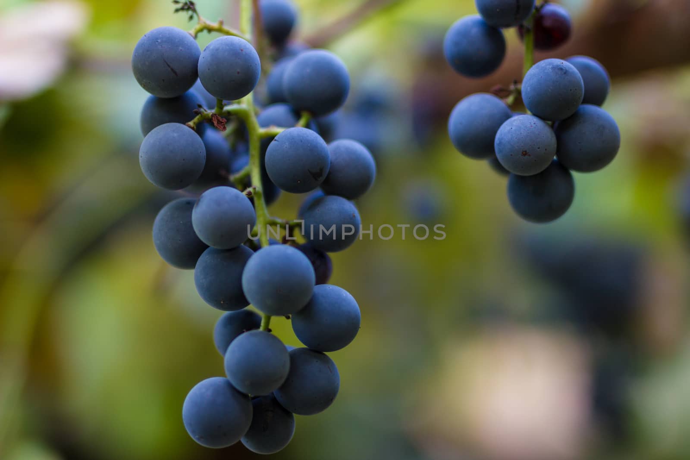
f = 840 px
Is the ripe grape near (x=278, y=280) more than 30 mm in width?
No.
